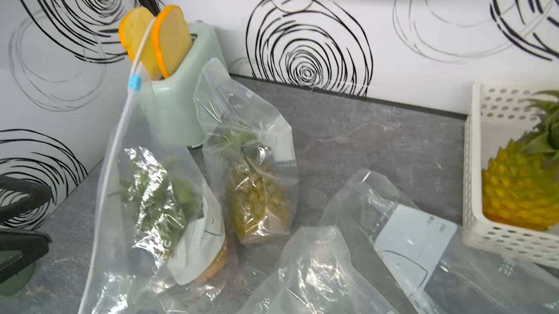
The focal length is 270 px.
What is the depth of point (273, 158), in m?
0.433
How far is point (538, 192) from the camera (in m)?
0.311
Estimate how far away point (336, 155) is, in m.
0.531
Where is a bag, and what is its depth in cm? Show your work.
Pixel: (248, 146)
Opposite edges: (203, 156), (292, 141)
Apparent size = √((292 - 203)² + (156 - 141)²) = 90 px
True size ≈ 14.6 cm
Distance from the camera = focal length · true size / apparent size = 270 · 14.6 / 90 = 43.8 cm
